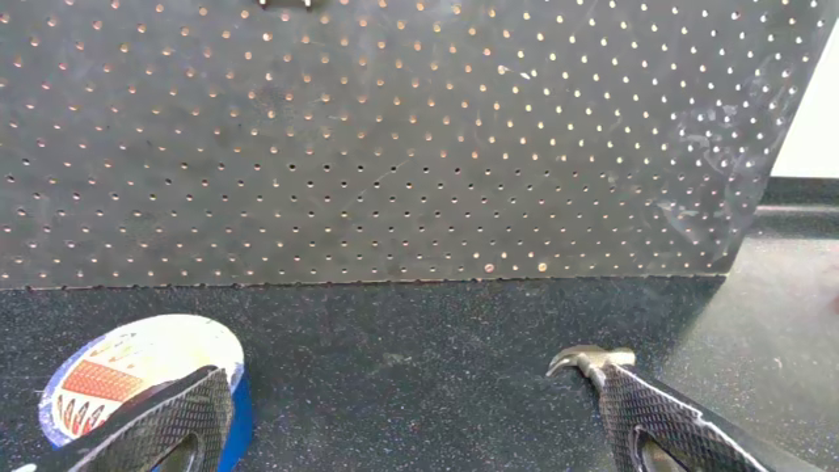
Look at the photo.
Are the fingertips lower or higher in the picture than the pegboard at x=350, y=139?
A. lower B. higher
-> A.
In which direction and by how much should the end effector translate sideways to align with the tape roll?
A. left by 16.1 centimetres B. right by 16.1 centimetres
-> A.
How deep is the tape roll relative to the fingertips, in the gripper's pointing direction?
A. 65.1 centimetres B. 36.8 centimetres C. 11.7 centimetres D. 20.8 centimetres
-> C.
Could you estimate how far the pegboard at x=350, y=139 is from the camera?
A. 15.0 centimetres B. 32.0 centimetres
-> B.
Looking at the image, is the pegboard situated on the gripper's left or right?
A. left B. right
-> A.
